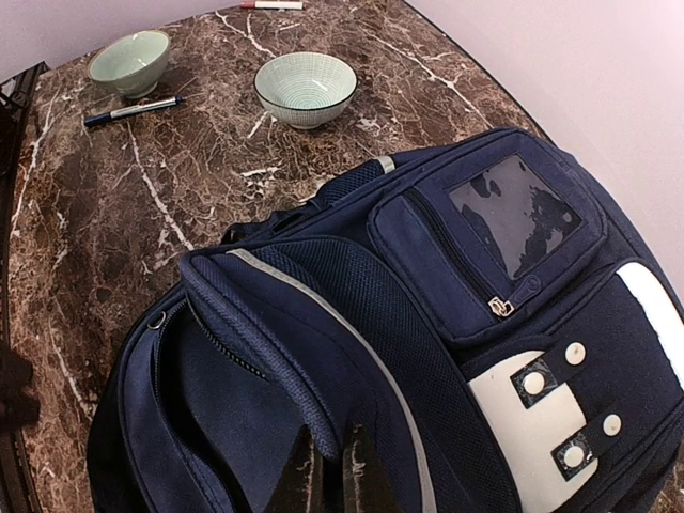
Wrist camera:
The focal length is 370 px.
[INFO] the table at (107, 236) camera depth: 33.1cm
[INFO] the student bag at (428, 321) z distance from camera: 21.0cm
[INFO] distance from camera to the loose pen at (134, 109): 40.6cm
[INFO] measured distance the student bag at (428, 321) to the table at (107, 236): 31.7cm
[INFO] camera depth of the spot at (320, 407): 8.1cm
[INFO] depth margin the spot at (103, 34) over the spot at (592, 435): 34.2cm
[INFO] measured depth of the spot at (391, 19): 55.2cm
